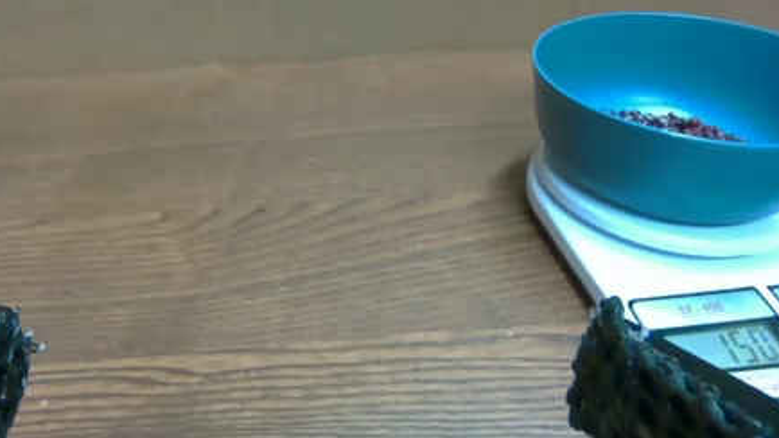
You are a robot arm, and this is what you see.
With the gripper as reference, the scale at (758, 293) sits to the right.
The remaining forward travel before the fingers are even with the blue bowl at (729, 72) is 28.4 centimetres.
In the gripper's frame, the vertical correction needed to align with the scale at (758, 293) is 12.5 centimetres down.
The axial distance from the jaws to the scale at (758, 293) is 15.3 centimetres.
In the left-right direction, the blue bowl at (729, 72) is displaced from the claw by 27.1 centimetres right.
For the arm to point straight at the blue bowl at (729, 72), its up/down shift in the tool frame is 5.7 centimetres down.
